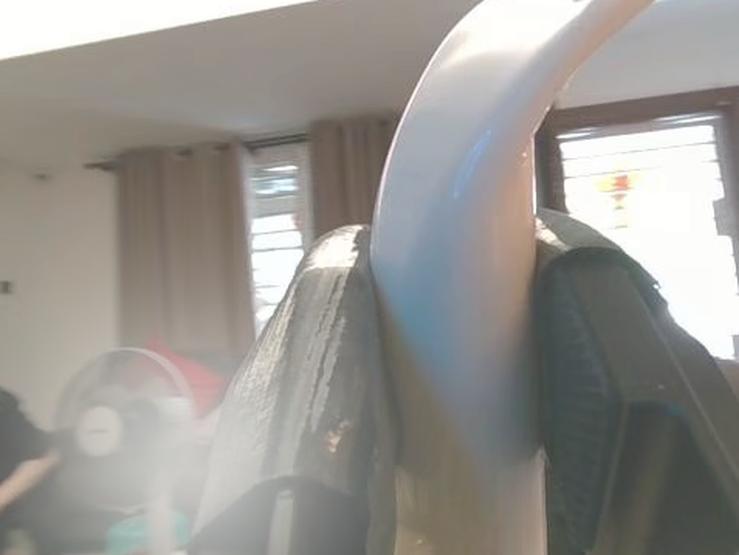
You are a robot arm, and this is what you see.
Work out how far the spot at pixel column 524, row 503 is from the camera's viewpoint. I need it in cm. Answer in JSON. {"estimate_cm": 8.4}
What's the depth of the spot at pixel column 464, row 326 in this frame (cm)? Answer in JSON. {"estimate_cm": 7.2}
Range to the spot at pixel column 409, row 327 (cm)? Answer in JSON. {"estimate_cm": 7.4}
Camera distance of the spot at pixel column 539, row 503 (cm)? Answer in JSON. {"estimate_cm": 9.0}
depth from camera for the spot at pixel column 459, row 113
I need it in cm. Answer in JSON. {"estimate_cm": 7.0}
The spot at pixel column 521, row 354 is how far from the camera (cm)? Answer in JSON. {"estimate_cm": 7.5}
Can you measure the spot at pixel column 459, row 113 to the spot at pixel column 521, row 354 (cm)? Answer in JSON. {"estimate_cm": 2.9}
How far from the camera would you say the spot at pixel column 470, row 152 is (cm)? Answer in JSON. {"estimate_cm": 6.8}
